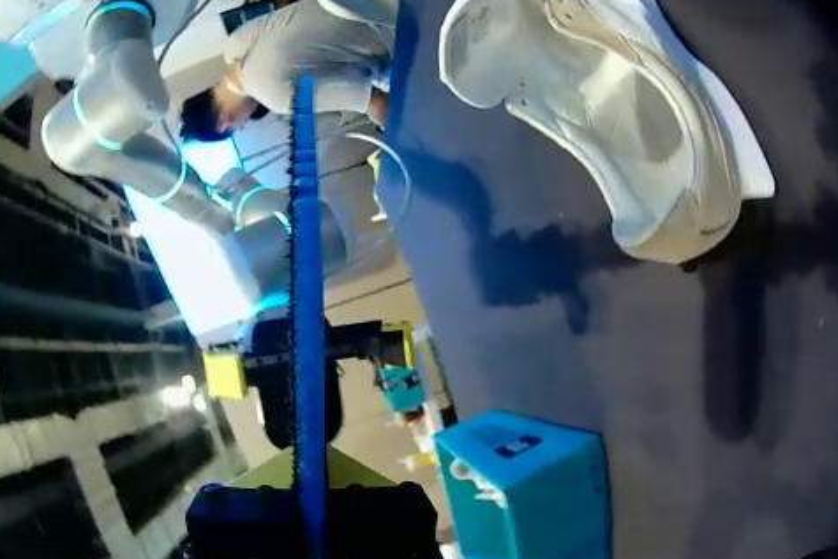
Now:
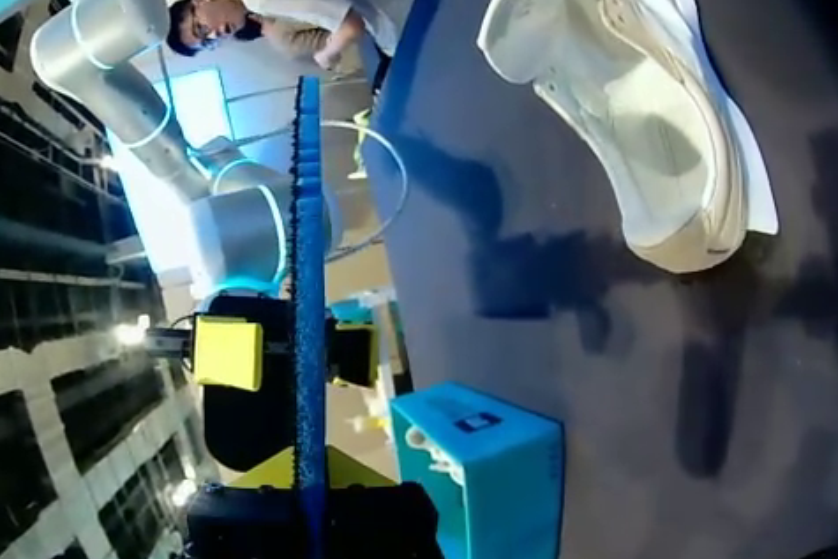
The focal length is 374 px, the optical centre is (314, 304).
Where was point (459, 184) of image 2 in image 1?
[470, 211]
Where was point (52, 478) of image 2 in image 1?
[103, 539]
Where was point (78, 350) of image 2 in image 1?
[124, 414]
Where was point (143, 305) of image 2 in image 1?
[186, 367]
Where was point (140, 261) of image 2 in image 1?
[178, 324]
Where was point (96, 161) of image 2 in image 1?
[124, 230]
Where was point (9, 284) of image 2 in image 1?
[50, 355]
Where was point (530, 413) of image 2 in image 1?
[568, 429]
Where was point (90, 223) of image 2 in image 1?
[124, 290]
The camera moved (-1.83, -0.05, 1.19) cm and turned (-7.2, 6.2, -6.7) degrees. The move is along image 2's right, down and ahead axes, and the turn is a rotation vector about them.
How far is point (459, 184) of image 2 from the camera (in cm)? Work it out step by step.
Match in image 1: (470, 211)
Lens distortion: too large to triangulate
Estimated depth ≈ 51.2 cm
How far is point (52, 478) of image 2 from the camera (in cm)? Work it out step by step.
Match in image 1: (103, 539)
Lens distortion: too large to triangulate
Estimated depth ≈ 328.1 cm
